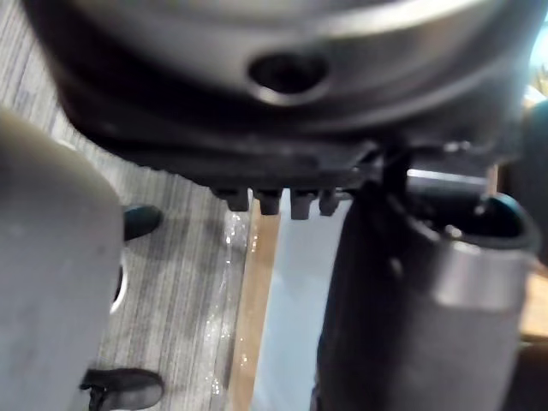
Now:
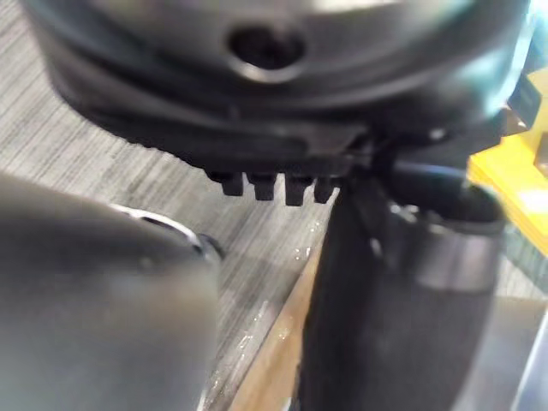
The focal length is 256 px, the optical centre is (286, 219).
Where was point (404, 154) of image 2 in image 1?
moved
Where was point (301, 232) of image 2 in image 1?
hidden
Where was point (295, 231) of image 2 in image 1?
hidden
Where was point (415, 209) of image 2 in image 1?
moved
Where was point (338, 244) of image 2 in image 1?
on the gripper
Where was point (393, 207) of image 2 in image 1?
moved
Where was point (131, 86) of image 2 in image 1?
moved
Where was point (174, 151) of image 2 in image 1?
on the gripper
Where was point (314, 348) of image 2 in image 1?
on the gripper
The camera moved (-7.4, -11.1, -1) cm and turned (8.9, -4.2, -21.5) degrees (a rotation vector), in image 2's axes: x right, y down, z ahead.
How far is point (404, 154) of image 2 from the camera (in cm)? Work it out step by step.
Same point in image 1: it moved, so can't triangulate
Estimated depth: about 5.3 cm
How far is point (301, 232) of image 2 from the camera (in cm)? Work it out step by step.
Same point in image 1: hidden, so can't triangulate
Estimated depth: about 63.2 cm
